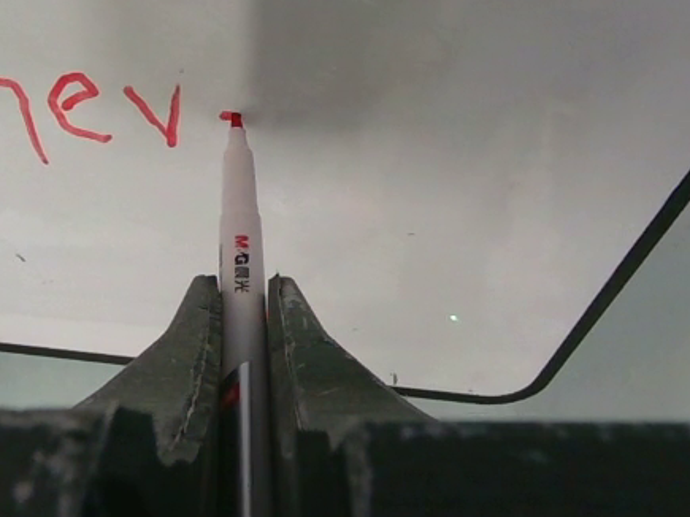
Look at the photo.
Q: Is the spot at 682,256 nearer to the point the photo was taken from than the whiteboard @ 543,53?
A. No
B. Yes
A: A
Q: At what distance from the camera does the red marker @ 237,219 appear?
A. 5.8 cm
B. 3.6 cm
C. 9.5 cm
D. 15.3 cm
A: D
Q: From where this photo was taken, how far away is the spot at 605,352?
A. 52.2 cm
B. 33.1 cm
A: B
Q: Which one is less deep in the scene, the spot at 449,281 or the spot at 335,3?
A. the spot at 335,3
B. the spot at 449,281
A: A
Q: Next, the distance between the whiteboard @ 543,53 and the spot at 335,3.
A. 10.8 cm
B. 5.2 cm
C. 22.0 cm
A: B
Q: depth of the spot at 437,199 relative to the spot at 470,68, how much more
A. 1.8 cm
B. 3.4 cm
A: B
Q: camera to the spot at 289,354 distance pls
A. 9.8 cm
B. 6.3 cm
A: A
